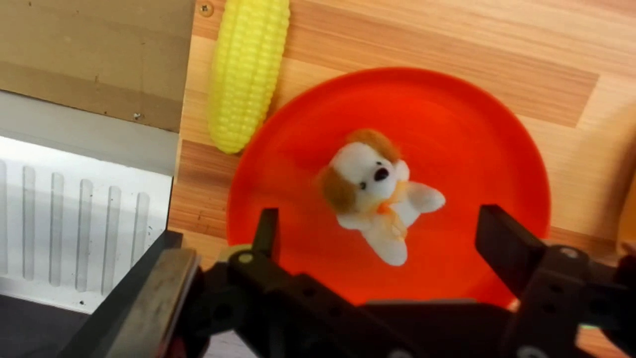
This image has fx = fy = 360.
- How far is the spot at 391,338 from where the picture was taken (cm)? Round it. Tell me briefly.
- Maybe 7 centimeters.
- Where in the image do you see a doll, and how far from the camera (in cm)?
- 373,166, 20 centimeters
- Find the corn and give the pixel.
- 251,70
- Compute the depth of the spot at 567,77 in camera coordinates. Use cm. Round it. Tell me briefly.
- About 21 centimeters from the camera.
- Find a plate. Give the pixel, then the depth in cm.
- 477,134, 21 centimeters
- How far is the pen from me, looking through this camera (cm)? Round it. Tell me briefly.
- I don't see a pen.
